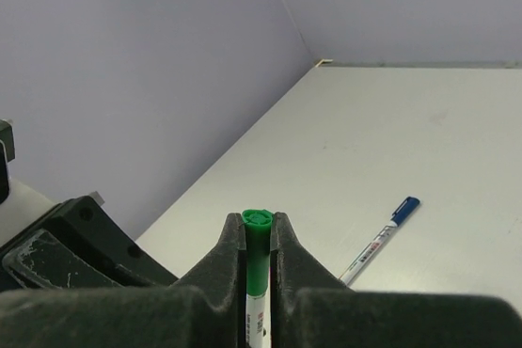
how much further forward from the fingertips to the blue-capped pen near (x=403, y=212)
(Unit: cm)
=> ~16.0cm
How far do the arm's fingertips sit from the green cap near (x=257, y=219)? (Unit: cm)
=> ~1.5cm
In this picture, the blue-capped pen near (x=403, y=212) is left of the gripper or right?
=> Right
